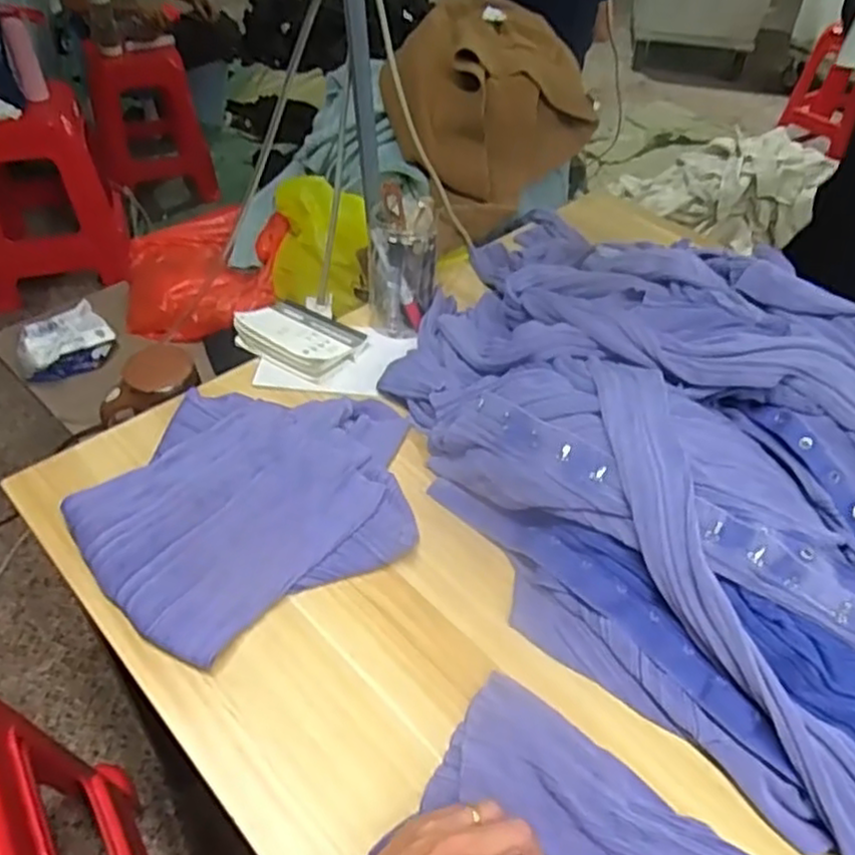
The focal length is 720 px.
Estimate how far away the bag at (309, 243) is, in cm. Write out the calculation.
Opposite edges: (302, 175), (302, 304)
True size ≈ 19.9 cm
Apparent size = 304 - 175 = 129 px
Depth = focal length × true size / apparent size = 720 × 19.9 / 129 = 111.1 cm
